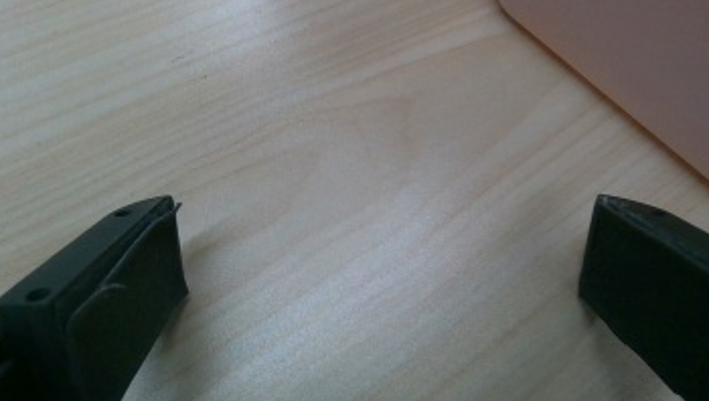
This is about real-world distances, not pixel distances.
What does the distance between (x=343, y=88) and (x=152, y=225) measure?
7.0cm

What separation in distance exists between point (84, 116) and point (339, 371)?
0.10 m

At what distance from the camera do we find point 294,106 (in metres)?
0.12

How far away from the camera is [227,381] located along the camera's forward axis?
91 millimetres

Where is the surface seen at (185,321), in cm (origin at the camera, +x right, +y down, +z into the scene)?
(-3.7, 2.6, 9.6)

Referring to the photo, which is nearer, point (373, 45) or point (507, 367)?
point (507, 367)

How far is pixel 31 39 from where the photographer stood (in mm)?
128

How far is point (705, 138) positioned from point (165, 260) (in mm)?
123

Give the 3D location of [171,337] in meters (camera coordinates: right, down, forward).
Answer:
(-0.040, 0.030, 0.094)

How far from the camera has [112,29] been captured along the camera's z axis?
131 millimetres

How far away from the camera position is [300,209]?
0.11 m

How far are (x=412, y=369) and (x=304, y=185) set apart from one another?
5.0 cm

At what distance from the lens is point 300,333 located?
0.315 feet

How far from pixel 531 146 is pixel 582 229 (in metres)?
0.03

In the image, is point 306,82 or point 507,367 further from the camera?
point 306,82

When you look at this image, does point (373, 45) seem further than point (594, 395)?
Yes

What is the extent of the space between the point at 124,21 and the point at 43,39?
0.02 meters

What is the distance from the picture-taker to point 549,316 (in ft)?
0.33

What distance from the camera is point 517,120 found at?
123 mm

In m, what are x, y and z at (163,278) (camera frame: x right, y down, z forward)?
(-0.034, 0.014, 0.077)

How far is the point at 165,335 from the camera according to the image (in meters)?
0.09
